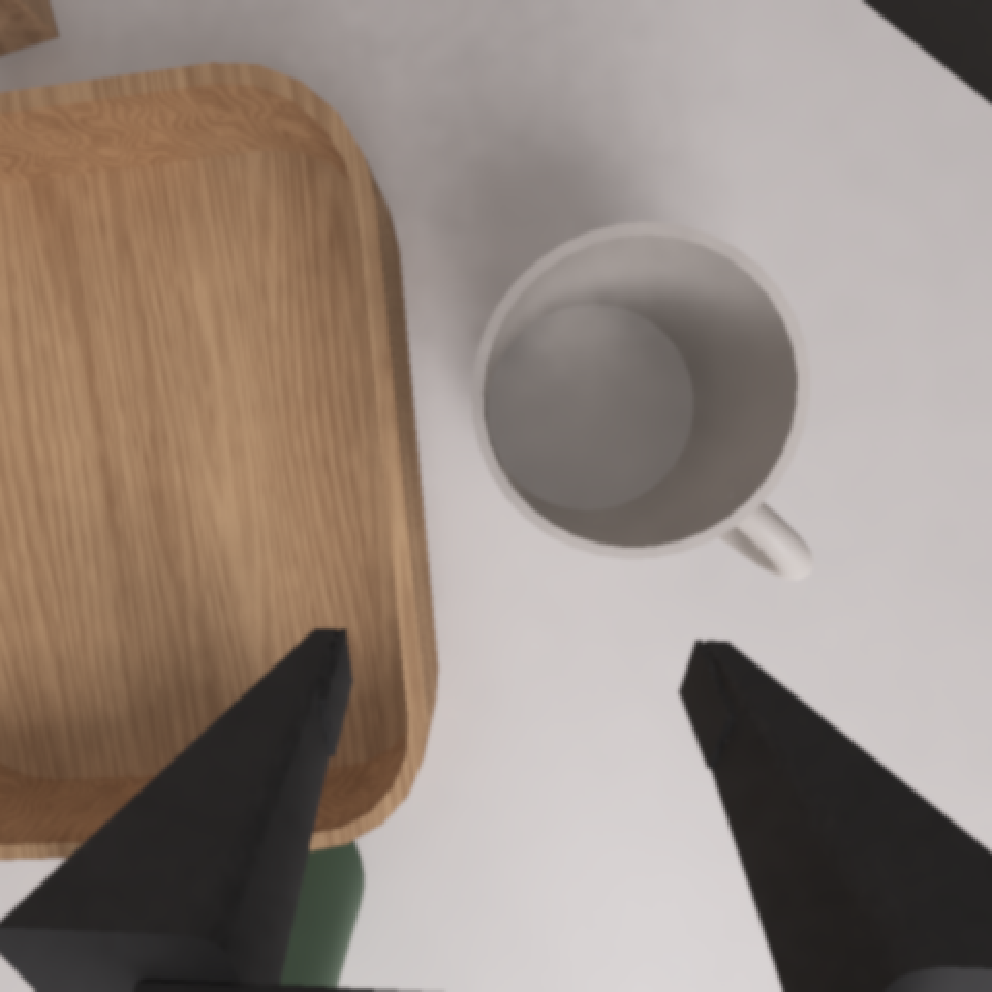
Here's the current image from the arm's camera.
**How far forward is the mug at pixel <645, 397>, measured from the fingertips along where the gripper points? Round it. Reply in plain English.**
5 in in the pointing direction.

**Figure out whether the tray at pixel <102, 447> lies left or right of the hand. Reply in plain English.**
I'd say left.

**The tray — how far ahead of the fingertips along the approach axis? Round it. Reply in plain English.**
That'd be 5 in.

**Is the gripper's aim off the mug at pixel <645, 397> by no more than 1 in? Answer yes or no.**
No

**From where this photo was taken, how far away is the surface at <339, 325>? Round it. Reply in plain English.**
Depth: 8 in.

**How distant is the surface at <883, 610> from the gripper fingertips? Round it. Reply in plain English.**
The surface at <883, 610> is 7 in away.

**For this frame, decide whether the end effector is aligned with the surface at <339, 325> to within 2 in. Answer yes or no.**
No

